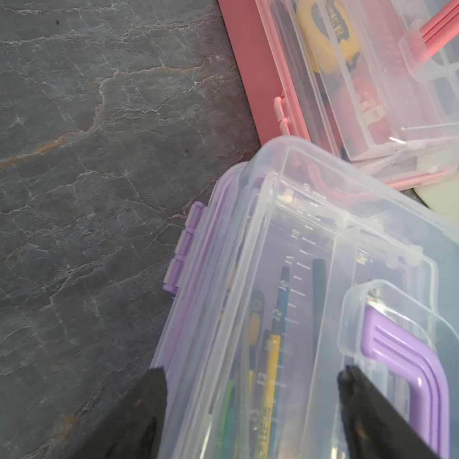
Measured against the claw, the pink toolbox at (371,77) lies right.
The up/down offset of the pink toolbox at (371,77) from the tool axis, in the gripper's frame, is 94 millimeters up.
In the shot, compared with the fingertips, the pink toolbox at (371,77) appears higher.
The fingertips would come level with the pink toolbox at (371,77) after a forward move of 129 millimeters.
